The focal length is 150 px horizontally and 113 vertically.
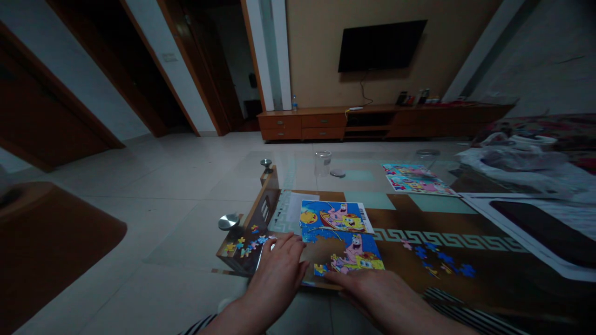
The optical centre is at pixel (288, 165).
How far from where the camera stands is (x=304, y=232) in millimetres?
326

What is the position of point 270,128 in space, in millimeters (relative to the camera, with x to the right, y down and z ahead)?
(-202, -556, 1651)

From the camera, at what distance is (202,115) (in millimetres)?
2002

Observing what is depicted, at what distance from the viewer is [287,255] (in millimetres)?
236

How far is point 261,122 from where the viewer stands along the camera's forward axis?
162.2 centimetres

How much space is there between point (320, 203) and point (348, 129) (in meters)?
1.444

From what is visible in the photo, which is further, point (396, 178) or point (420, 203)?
point (396, 178)

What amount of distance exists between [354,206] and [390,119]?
63.29 inches

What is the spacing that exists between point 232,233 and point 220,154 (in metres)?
1.477

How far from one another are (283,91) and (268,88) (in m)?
0.189

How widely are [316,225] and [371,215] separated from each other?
512mm

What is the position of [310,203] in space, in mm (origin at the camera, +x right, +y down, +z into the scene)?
(62, 141, 405)

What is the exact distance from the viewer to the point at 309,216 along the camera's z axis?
0.366 m

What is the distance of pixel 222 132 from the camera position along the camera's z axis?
2.355 metres

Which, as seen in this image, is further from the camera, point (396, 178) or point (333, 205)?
point (396, 178)

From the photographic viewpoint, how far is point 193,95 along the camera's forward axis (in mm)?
1845

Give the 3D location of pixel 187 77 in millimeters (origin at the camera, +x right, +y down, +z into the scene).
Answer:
(-1155, -1338, 1668)

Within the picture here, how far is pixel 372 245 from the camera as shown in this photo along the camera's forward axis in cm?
29.4

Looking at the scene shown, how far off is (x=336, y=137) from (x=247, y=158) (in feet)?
3.357

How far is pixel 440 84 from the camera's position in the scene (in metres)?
1.499
